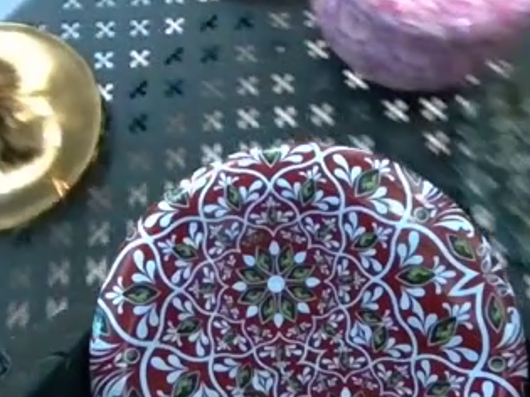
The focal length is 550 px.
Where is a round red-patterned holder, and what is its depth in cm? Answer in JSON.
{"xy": [310, 365], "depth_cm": 7.7}
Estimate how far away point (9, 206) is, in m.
0.150
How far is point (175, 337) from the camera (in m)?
0.076
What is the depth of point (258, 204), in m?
0.078
